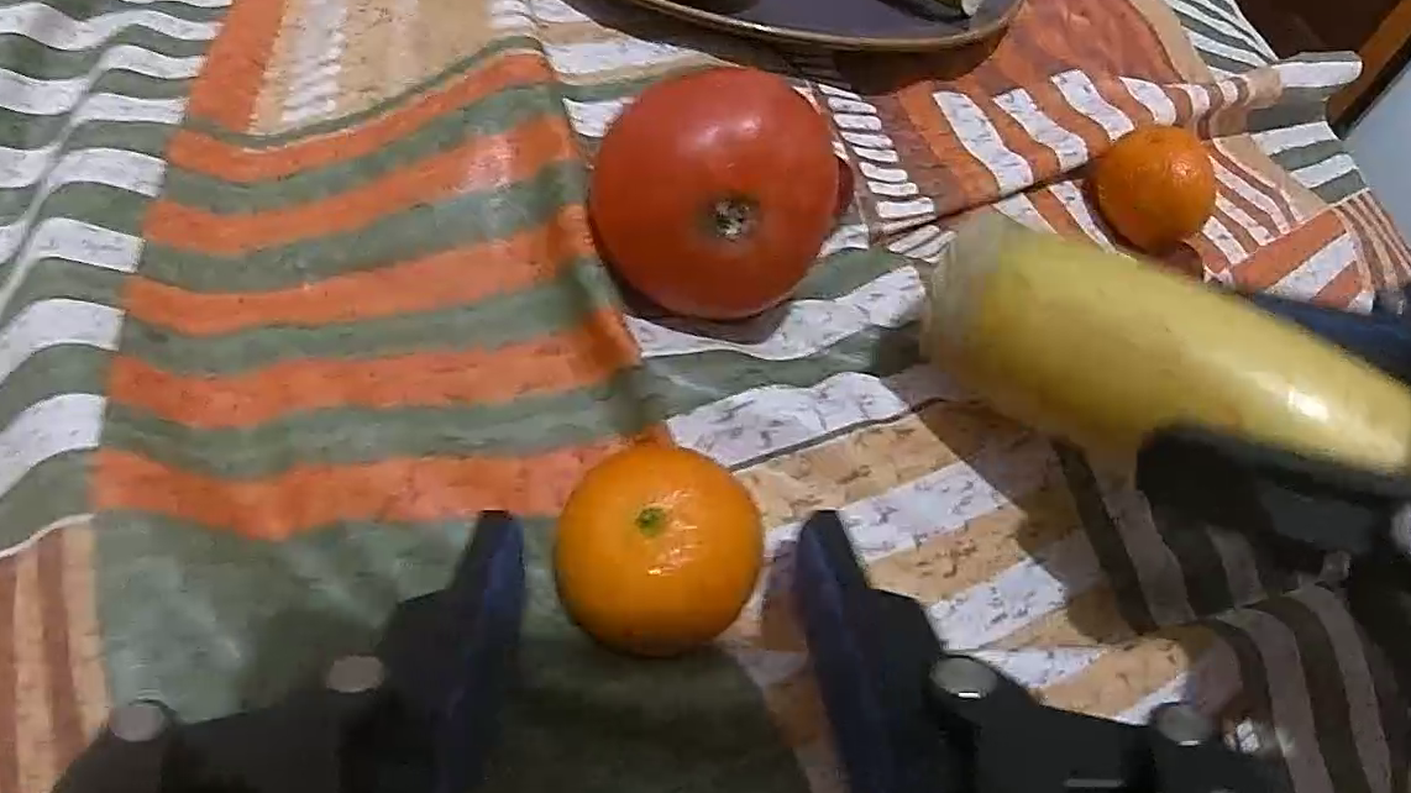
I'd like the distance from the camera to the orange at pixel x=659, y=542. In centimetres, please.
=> Close to 10.5 centimetres.
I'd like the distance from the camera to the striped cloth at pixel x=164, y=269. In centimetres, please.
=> Close to 14.3 centimetres.
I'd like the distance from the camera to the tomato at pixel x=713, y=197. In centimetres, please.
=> Close to 12.7 centimetres.
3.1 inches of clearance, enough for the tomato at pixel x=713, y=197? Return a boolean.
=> True
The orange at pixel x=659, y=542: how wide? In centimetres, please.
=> About 3.1 centimetres.
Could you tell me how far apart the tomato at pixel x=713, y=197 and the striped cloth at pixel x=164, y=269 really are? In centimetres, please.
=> The distance is about 12.2 centimetres.
